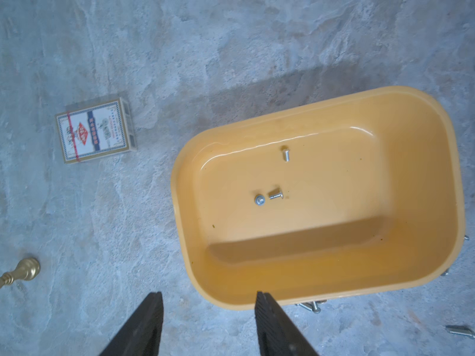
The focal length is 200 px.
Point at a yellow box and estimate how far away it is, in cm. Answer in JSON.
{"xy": [439, 147], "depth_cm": 16.8}
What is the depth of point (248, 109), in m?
0.24
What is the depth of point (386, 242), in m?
0.22
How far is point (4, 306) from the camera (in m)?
0.29
